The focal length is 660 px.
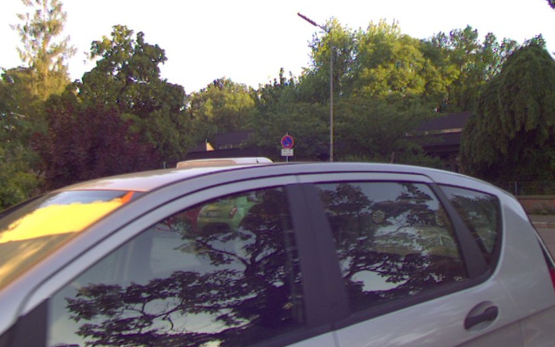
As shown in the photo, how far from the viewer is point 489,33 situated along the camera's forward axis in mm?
71995

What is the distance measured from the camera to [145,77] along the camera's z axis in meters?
50.1

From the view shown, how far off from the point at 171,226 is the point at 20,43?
71.4 metres

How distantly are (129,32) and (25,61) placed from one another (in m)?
21.1

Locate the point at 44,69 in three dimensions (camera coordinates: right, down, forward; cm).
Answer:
(-2384, -1021, 6618)

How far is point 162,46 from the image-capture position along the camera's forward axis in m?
50.8

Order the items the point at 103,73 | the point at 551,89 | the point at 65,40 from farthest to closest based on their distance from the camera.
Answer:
the point at 65,40 > the point at 103,73 > the point at 551,89

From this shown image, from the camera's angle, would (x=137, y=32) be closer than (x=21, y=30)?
Yes

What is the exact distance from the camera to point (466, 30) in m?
72.6

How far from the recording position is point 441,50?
7239cm

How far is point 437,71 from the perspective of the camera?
210ft

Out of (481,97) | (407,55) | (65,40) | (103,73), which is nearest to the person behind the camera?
(481,97)

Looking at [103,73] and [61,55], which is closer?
[103,73]

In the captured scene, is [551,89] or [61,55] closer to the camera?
[551,89]

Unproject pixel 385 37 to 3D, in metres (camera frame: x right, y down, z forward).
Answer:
(12.63, -15.36, 77.59)

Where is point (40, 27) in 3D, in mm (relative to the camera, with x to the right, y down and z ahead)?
(-24555, -14459, 66850)

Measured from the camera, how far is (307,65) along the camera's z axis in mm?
79378

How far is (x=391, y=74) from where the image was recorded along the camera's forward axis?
6347 cm

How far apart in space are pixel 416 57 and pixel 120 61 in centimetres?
2947

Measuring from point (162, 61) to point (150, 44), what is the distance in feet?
7.56

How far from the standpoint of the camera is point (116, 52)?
4882 cm

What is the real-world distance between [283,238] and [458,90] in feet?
213

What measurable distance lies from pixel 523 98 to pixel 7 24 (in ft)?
190
